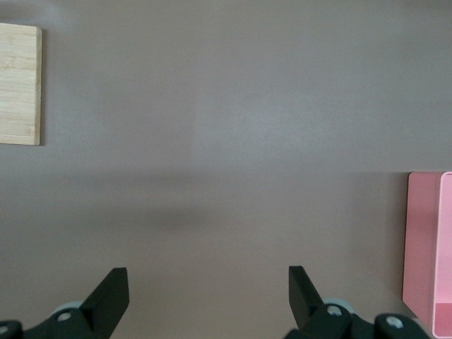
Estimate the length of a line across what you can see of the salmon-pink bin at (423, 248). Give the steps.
True span ~ 29.9 cm
Edges: (426, 172), (426, 325)
Apparent span = 325 - 172 = 153 px
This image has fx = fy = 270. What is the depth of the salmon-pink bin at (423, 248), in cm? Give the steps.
Distance = focal length * true span / apparent span = 270 * 29.9 / 153 = 52.8 cm
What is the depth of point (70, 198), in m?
0.585
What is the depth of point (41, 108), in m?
0.568
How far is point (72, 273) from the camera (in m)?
0.598
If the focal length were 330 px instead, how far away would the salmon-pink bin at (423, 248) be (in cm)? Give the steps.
Distance = focal length * true span / apparent span = 330 * 29.9 / 153 = 64.5 cm
